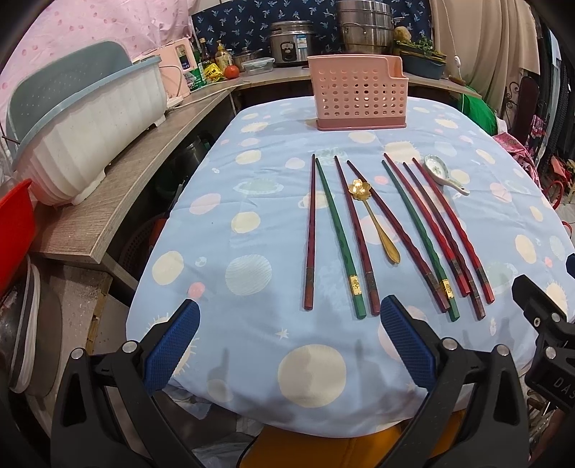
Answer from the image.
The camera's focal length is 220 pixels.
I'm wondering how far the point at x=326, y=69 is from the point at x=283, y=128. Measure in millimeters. 159 mm
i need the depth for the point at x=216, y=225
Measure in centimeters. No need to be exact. 26 cm
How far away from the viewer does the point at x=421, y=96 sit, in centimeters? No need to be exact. 74 cm
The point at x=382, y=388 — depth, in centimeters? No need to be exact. 13 cm
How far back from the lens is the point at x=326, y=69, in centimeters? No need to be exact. 30 cm
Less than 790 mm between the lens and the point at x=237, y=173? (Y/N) Y
